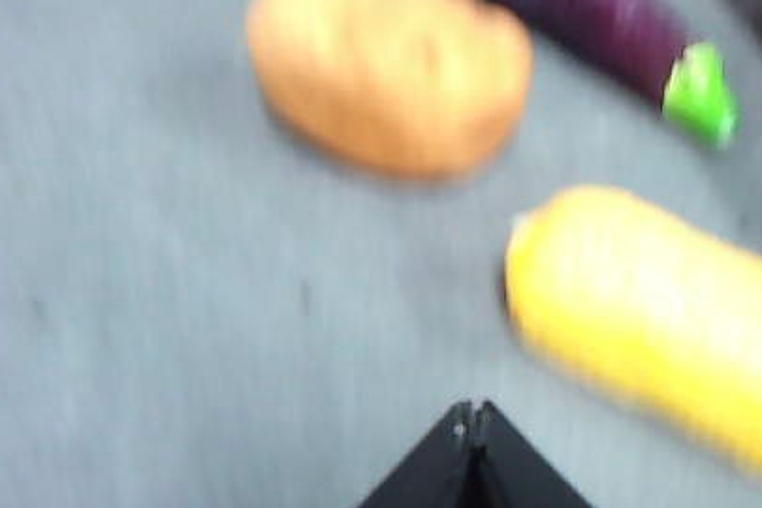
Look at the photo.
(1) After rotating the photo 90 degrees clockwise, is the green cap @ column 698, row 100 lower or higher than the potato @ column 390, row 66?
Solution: Lower
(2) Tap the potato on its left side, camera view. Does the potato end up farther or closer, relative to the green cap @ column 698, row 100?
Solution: Closer
